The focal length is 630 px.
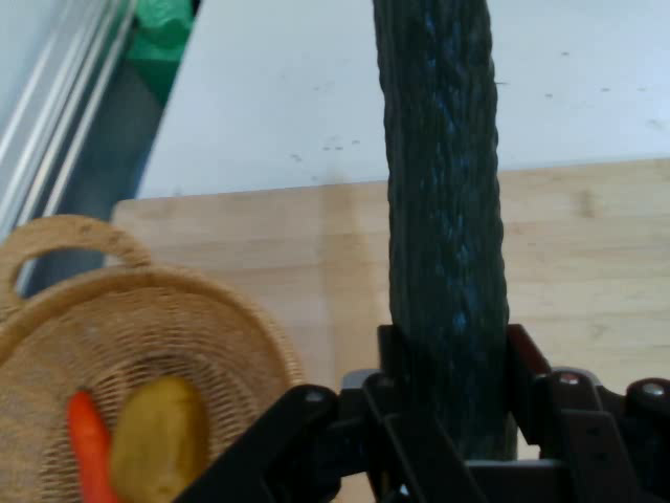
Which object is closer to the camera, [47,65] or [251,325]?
[251,325]

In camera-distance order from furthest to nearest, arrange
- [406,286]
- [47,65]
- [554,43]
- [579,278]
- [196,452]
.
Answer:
[47,65] → [554,43] → [579,278] → [196,452] → [406,286]

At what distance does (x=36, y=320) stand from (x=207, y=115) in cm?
23.2

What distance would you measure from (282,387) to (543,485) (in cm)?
32.3

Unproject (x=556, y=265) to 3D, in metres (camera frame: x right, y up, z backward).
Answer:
(0.156, -0.011, -0.451)

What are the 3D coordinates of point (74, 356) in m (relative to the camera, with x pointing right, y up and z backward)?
(-0.189, -0.077, -0.463)

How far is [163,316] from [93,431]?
0.089 meters

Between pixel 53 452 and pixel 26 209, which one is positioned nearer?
pixel 53 452

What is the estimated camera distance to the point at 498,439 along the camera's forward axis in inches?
6.52

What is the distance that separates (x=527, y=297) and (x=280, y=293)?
7.12 inches

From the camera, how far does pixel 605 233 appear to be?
454 mm

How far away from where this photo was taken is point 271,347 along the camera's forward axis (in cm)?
39.7

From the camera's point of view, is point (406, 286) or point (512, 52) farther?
point (512, 52)

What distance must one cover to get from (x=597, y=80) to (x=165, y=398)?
0.402 metres

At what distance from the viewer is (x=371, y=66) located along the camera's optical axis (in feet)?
1.818

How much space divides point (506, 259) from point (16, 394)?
36.2 centimetres

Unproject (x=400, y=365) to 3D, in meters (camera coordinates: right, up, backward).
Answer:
(0.016, -0.028, -0.157)

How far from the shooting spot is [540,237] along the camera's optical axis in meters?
0.462

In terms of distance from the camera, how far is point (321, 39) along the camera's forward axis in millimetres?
577

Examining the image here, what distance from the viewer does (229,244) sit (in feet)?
1.666

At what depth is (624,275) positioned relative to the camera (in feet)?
1.442

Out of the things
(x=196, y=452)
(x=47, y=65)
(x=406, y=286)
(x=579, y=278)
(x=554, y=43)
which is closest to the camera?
(x=406, y=286)

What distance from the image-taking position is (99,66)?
0.665 m
